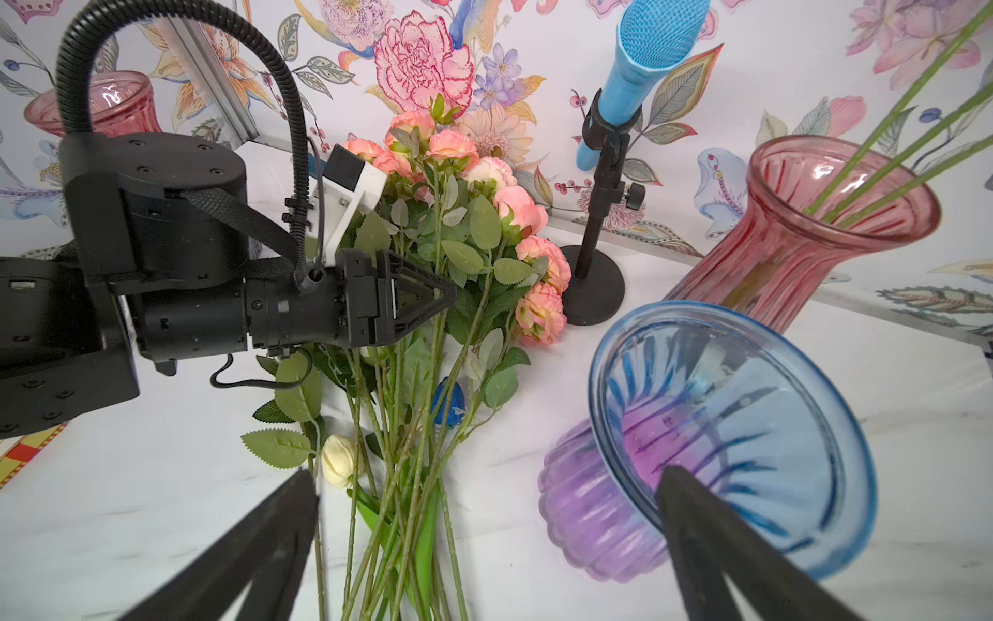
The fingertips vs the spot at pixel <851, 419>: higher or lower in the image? Lower.
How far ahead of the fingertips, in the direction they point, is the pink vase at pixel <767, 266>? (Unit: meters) 0.171 m.
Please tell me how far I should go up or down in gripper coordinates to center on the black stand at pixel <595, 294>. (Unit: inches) 3.7 in down.
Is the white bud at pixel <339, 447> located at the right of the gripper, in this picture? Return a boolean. False
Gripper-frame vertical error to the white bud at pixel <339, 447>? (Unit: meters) 0.167 m down.
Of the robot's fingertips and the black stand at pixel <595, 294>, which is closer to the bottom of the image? The robot's fingertips.
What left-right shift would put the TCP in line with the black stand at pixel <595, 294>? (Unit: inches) 5.1 in right.
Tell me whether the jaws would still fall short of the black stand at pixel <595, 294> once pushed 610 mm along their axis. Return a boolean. False
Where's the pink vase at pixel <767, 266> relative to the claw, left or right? Right.
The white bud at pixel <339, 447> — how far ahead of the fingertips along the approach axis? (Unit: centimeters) 16.2 cm.
